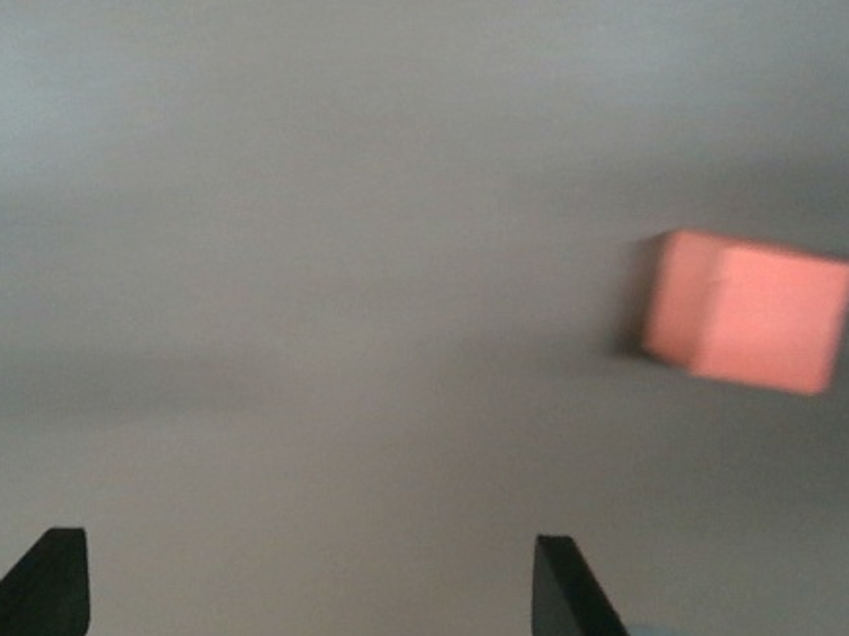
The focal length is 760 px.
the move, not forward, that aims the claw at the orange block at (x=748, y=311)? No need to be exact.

right 0.18 m and up 0.04 m

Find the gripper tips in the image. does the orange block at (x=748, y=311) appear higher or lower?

higher

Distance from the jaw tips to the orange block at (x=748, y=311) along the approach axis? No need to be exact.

approx. 0.17 m

